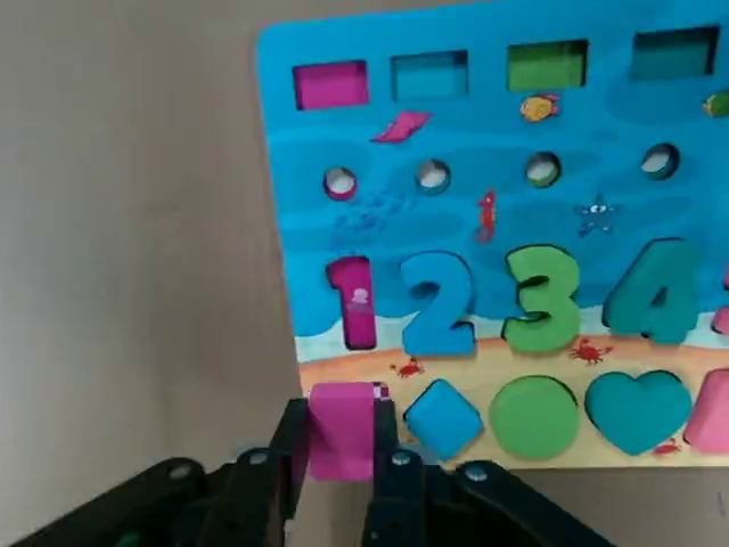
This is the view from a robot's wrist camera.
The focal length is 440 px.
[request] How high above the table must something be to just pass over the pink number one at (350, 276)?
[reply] 15 millimetres
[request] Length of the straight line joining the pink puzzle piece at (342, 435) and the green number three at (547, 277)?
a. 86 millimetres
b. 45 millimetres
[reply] a
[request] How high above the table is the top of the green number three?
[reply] 19 millimetres
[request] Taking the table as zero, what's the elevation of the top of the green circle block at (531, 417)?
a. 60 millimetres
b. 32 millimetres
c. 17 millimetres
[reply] c
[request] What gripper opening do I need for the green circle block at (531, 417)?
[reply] 33 millimetres
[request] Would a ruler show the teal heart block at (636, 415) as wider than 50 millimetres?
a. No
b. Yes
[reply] a
